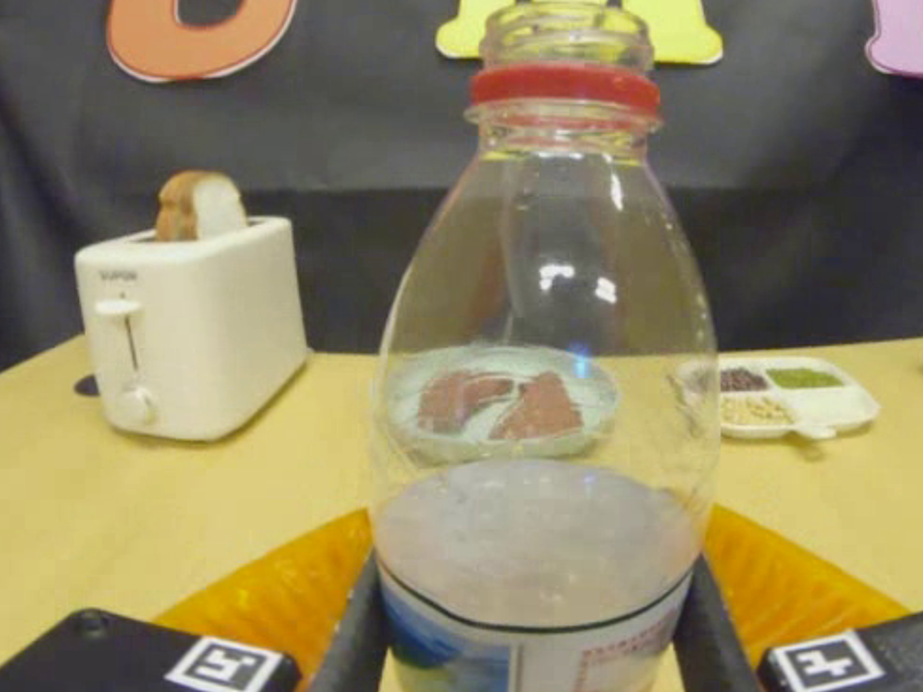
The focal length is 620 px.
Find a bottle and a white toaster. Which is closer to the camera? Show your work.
Bottle: pixel (547, 371), depth ≈ 8.7 cm
White toaster: pixel (193, 320), depth ≈ 37.7 cm
Depths: 8.7 < 37.7
Closer to the camera: bottle
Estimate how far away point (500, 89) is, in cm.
9.5
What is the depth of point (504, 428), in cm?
8.7
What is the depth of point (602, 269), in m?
0.092
